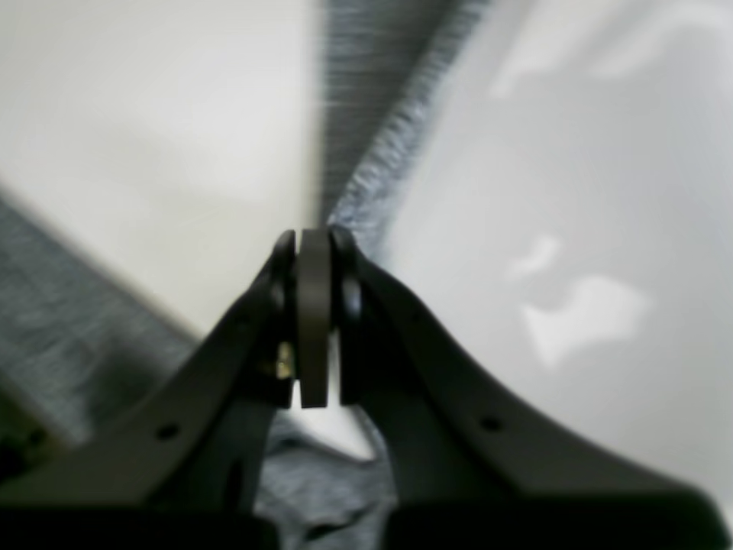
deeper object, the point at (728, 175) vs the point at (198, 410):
point at (728, 175)
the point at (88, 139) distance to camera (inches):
10.4
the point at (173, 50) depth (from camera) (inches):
9.2
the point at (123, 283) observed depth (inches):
10.5
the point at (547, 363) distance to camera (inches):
8.5
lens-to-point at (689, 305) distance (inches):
7.8
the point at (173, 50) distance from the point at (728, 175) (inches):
11.0
